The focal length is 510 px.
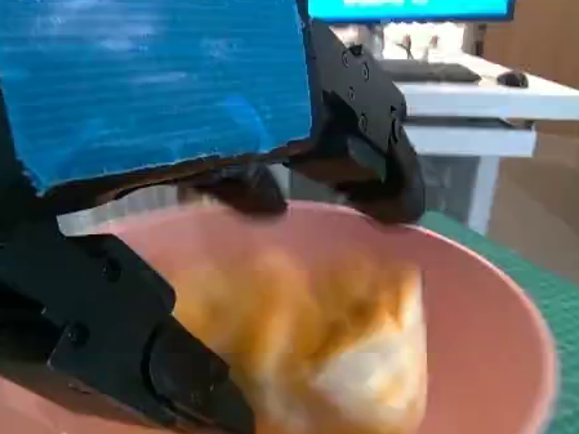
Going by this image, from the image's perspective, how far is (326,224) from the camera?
26.7 centimetres

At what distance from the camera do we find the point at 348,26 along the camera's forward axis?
3.583 ft

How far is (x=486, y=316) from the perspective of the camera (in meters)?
0.200

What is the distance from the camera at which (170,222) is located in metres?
0.247

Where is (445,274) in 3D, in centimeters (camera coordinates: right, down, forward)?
(7.1, 2.6, 22.5)

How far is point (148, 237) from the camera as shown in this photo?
0.784 ft

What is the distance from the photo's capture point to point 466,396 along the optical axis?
0.194m

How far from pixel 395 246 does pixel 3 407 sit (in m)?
0.174

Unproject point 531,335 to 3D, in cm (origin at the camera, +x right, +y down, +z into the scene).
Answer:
(8.5, 4.2, 17.1)

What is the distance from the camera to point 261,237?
268 mm

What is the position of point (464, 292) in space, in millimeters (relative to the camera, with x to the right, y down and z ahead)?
(76, 33, 214)

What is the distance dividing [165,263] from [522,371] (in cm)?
16.0

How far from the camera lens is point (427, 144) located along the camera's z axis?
38.77 inches

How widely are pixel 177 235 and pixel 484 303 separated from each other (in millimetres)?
144

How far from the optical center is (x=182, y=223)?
25.1 centimetres
